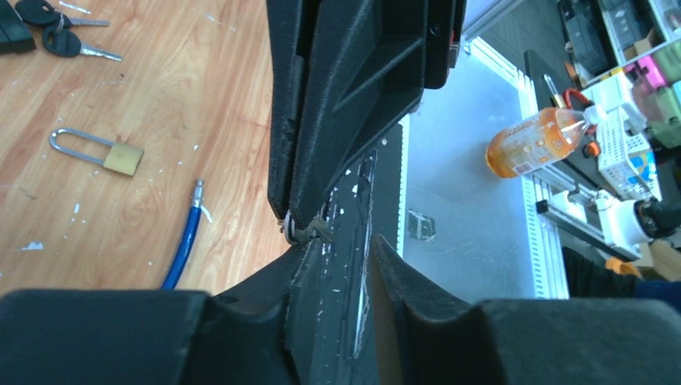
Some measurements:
Operator: With 12 o'clock as straight ahead, which is closer to the direction of the brass padlock at (121, 162) for a viewer in front of the camera looking back at it: 3 o'clock or 9 o'clock?
Robot: 3 o'clock.
Operator: To drop the key at (63, 43) out of the shot soonest, which way should the camera pan, right or left?
Robot: Right.
Operator: If the wrist camera were remounted upside down, on which side of the key at (63, 43) would the gripper show up in its photos, right or left?
Robot: Left.
